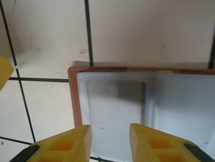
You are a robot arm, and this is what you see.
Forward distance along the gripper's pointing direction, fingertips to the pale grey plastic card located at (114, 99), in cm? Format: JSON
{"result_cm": 3.6}
